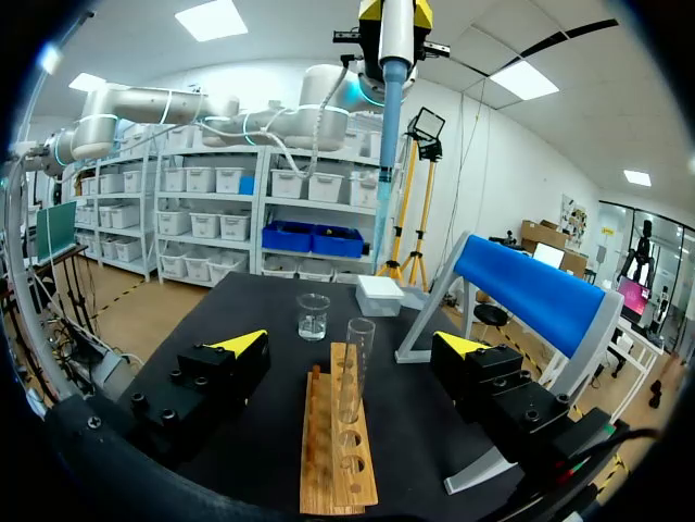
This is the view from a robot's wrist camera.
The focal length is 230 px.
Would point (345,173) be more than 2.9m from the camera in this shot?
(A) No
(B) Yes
A
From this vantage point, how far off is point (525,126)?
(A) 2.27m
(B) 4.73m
A
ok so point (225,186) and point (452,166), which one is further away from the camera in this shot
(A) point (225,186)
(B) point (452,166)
B
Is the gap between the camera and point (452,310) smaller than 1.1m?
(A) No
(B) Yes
A
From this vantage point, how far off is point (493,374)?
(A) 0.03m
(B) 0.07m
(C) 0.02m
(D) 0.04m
B
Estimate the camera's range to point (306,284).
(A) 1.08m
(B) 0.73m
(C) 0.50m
B
